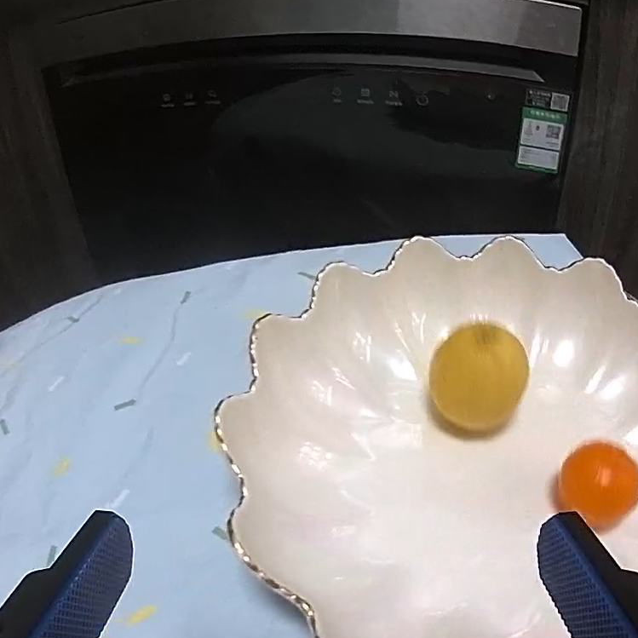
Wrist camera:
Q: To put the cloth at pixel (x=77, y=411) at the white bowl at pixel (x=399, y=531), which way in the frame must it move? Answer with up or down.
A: down
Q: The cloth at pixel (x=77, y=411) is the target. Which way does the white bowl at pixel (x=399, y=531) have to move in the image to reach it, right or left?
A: left
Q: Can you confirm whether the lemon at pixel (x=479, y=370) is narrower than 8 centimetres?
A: yes
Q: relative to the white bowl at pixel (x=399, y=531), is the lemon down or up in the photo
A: up
